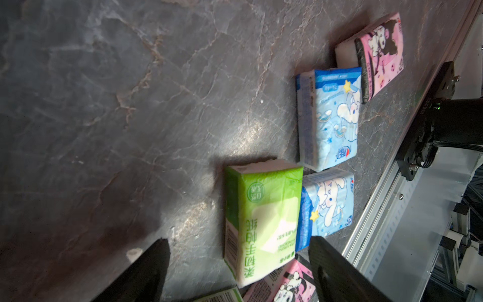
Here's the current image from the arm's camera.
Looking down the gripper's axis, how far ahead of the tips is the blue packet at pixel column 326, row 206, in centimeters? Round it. approx. 5 centimeters
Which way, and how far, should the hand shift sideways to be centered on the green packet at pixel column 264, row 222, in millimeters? right: 16 millimeters
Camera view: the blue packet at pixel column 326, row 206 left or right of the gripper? right
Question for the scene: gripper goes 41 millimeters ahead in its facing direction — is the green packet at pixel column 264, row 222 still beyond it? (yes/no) no
